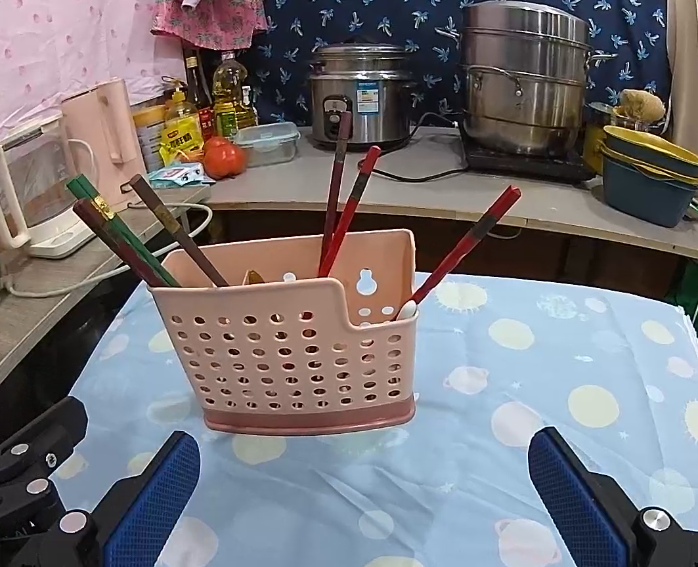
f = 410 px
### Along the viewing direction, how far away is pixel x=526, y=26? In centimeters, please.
59.4 centimeters

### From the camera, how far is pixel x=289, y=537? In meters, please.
0.240 meters

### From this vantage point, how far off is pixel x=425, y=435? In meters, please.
0.307 meters

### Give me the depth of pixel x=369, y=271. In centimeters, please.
31.4 centimeters

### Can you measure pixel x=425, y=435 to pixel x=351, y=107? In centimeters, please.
75.8 centimeters

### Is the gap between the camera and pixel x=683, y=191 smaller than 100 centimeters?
yes

